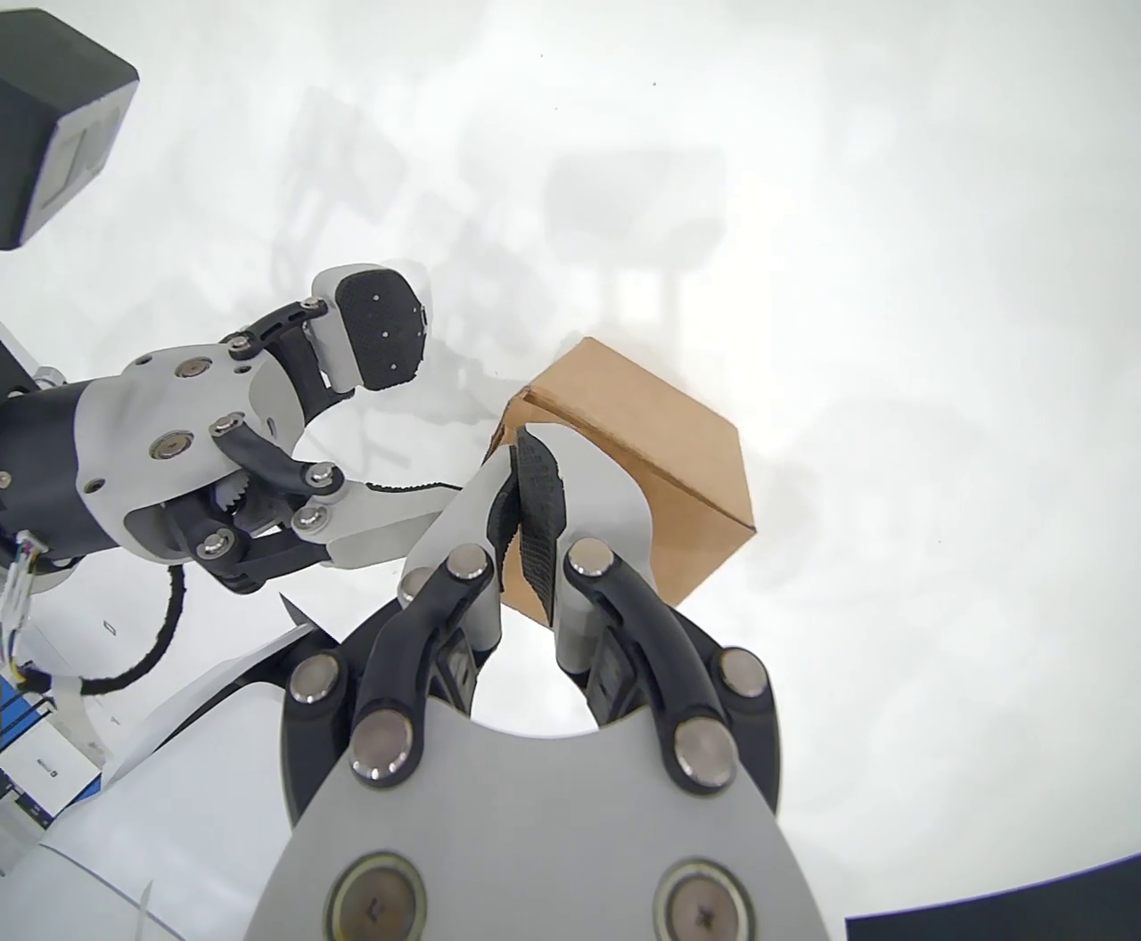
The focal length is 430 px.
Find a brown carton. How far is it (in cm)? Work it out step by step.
Location: (679, 449)
Endpoints: (536, 377), (740, 546)
Size in the image = sqrt((740 - 536)**2 + (546 - 377)**2) = 265 px
Physical size ~ 8.0 cm
Depth = focal length * physical size / size in the image = 430 * 8.0 / 265 = 13.0 cm
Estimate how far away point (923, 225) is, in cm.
13.8
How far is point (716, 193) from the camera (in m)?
0.156
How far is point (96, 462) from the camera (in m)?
0.116
